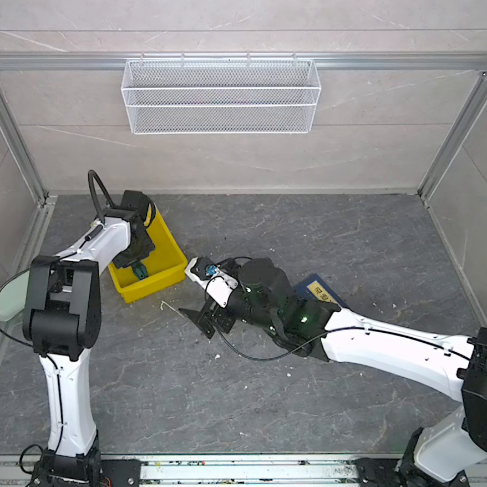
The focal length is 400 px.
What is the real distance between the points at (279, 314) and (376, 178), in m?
0.81
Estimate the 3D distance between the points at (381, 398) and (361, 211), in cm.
54.1
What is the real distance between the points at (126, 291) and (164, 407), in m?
0.26
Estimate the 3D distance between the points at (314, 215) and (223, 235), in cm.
27.5
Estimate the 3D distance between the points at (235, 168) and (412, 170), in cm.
53.6
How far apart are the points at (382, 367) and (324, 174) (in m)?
0.79
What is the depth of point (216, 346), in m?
0.92
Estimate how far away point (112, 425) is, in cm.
81.6
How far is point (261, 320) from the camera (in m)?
0.65
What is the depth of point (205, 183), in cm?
125.1
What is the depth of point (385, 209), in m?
1.20
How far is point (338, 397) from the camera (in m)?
0.85
